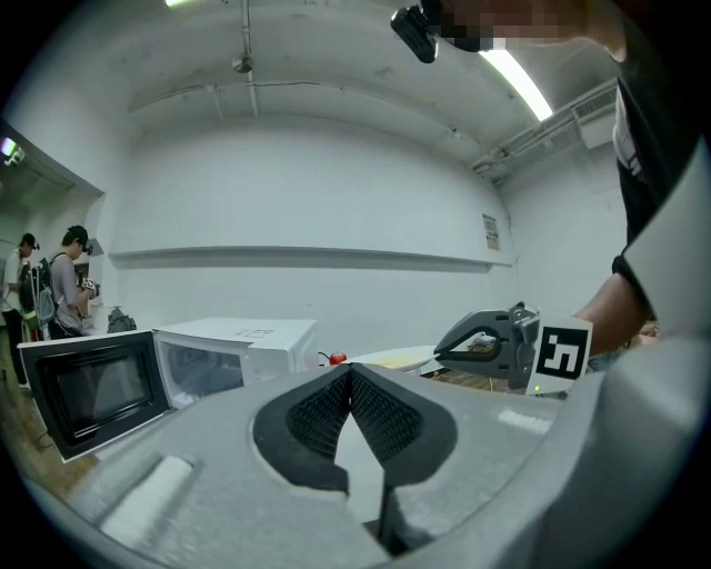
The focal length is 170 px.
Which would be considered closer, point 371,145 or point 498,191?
point 371,145

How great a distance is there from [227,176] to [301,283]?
130.9 centimetres

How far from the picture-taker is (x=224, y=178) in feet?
4.043

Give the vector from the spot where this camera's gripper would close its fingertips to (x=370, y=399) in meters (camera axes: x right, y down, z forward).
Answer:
(0.001, 0.009, -0.032)

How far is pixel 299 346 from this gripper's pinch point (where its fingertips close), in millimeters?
273

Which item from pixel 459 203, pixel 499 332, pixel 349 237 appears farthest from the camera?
pixel 459 203

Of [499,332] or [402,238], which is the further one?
[402,238]

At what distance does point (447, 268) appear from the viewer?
6.692 ft

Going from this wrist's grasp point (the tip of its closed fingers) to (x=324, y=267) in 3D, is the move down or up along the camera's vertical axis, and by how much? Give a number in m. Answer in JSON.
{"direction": "up", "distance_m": 0.191}

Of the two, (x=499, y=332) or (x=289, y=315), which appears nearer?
(x=499, y=332)

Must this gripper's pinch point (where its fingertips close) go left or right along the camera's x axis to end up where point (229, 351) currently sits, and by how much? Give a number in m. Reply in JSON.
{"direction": "left", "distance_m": 0.274}

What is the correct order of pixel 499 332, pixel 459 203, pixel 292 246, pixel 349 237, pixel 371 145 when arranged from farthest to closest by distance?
pixel 459 203
pixel 371 145
pixel 349 237
pixel 292 246
pixel 499 332

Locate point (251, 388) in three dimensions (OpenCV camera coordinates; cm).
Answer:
(-4.9, 5.2, 6.6)

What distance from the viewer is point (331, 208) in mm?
1503

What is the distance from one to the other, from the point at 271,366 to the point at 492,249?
315.7cm

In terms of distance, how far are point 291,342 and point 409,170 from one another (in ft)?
7.480

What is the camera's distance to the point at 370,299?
1710 millimetres

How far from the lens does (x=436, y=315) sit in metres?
1.950

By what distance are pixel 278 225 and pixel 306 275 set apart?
1.699 ft

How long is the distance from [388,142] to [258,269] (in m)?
2.154

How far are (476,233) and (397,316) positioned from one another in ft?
5.679

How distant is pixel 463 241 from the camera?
6.521 ft

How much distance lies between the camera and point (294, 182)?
1.422m

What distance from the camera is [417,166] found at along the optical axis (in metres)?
1.859

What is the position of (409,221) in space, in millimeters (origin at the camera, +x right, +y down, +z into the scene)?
(624, -660, 1739)

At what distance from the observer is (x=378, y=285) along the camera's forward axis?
5.723 feet

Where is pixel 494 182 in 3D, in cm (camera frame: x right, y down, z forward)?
(278.4, -193.8, 241.6)
